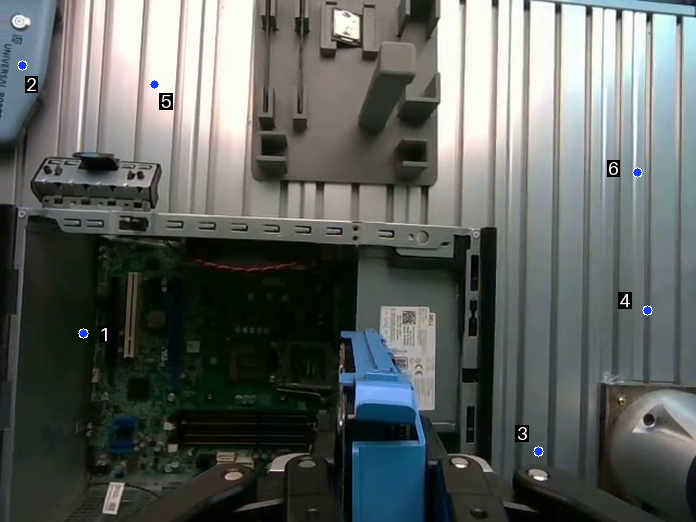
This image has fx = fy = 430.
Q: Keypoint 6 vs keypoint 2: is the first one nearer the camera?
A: no
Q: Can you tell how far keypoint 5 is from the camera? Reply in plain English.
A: Roughly 47.0 cm from the viewpoint.
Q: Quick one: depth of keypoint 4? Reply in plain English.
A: The depth is 51.5 cm.
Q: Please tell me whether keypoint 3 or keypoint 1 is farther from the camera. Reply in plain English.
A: Probably keypoint 3.
